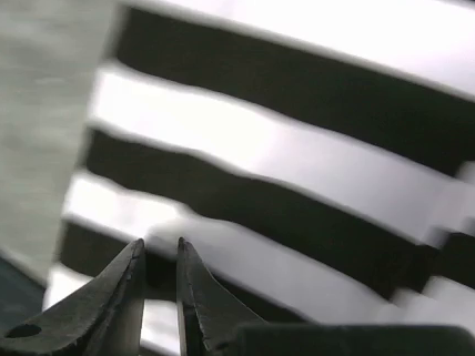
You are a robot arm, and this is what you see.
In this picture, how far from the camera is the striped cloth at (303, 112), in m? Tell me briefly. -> Depth: 0.124 metres.
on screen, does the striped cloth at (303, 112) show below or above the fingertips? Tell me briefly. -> The striped cloth at (303, 112) appears above the fingertips in the image.
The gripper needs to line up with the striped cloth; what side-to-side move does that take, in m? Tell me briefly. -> It comes to 0.042 metres to the right.
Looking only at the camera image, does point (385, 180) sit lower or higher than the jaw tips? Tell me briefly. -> Point (385, 180) is higher in the camera image.
